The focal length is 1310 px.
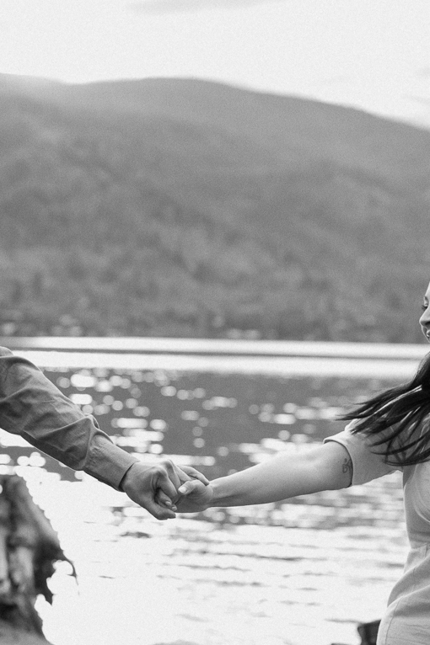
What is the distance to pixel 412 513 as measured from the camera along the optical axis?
3.23 m

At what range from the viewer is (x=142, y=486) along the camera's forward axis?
3.53 meters

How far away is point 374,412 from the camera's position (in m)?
3.28

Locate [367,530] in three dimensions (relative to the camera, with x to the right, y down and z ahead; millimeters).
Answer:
(2741, 3748, 23574)

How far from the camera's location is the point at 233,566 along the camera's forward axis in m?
19.0

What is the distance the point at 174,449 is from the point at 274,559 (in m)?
19.2

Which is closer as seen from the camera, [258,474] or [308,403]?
[258,474]

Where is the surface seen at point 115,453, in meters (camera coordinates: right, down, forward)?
(-0.26, 0.35, 3.43)

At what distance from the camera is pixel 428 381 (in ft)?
10.6

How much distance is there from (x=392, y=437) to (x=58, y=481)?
3019 cm

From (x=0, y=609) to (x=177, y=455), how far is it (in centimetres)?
2625

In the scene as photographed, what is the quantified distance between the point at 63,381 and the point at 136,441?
35076 millimetres

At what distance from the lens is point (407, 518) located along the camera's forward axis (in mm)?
3347

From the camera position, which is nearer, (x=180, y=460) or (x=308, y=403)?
(x=180, y=460)

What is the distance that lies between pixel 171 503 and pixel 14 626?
6892mm

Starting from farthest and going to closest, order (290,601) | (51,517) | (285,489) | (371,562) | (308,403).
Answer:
(308,403) > (51,517) > (371,562) > (290,601) > (285,489)

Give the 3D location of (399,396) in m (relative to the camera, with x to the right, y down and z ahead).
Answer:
(0.46, 0.18, 3.26)

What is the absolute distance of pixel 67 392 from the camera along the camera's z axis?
64.6m

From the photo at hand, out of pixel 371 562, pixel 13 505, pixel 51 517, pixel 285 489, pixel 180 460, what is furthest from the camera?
pixel 180 460

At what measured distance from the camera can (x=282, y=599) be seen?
16.3 m

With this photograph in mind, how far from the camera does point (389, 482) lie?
33.2 m

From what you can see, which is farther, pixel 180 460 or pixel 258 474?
pixel 180 460

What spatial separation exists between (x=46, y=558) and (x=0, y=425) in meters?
8.11
